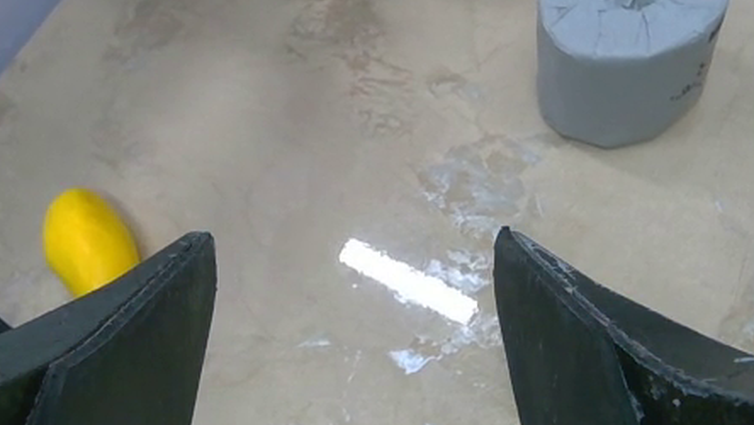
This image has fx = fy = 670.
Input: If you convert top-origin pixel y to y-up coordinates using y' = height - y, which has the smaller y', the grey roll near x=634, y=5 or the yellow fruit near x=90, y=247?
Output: the yellow fruit
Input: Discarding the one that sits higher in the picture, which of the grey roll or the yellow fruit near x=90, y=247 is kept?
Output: the yellow fruit
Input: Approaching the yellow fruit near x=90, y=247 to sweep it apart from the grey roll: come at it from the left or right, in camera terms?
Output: right
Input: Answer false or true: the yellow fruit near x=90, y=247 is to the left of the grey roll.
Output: true
